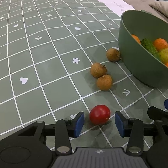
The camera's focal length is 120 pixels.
Q: Quick one: is the red tomato @ (99, 114) under 7 cm wide? Yes or no?
A: Yes
